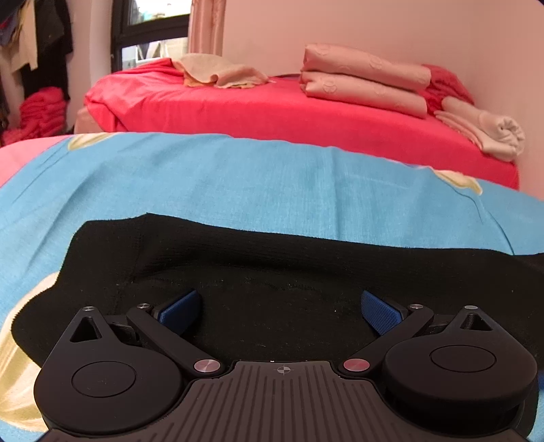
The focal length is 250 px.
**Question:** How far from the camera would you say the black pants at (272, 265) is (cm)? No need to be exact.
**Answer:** 16 cm

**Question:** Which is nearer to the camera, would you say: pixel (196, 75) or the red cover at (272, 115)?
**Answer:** the red cover at (272, 115)

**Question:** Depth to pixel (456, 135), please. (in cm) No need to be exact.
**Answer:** 75 cm

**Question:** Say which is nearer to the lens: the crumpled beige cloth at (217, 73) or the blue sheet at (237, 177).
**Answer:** the blue sheet

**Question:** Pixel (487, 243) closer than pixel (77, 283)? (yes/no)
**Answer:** no

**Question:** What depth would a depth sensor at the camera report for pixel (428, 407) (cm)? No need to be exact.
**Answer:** 4 cm

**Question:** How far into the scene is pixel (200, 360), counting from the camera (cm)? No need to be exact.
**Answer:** 6 cm

